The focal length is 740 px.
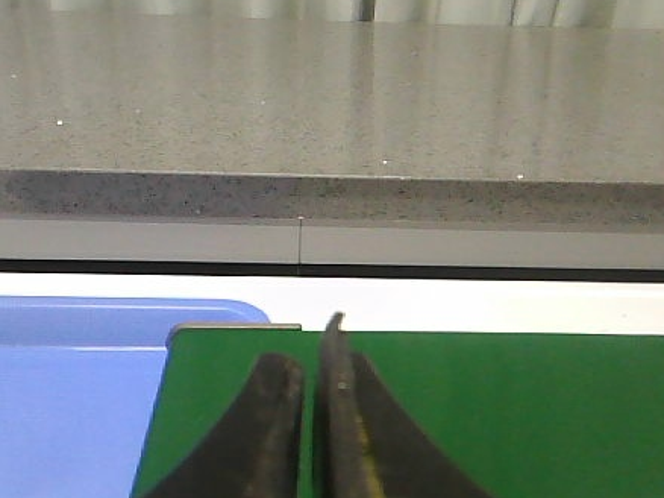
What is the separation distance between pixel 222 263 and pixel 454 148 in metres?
0.229

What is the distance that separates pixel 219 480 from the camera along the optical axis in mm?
79

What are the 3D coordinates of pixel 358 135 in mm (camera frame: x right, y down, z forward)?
(25, -105, 686)

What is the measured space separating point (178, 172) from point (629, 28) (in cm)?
86.8

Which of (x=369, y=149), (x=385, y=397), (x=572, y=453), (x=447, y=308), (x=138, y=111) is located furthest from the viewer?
(x=138, y=111)

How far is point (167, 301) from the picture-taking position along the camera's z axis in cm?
53.6

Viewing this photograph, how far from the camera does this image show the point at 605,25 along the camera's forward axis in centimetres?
118.0

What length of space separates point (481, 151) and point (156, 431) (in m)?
0.404

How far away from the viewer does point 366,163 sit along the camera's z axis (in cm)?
62.4

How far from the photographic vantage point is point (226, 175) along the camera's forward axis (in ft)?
1.936

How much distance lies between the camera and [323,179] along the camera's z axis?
59.5 cm

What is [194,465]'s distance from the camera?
8.2 centimetres

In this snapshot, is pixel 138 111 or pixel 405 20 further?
pixel 405 20

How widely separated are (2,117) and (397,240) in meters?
0.388

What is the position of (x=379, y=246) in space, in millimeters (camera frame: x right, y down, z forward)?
(41, -2, 633)

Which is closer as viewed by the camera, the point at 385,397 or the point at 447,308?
the point at 385,397

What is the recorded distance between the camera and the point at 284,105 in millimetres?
758
